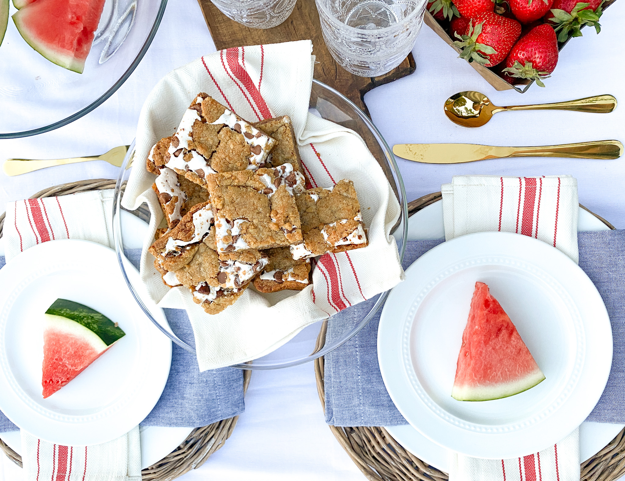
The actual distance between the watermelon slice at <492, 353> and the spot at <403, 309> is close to 8.6 centimetres.
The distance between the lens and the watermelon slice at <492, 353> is 59.7 centimetres.
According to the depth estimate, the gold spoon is 63.1 centimetres from the camera.
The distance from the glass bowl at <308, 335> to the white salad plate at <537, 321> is 20.4 centimetres.
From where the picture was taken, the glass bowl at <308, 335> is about 61.4 centimetres away.
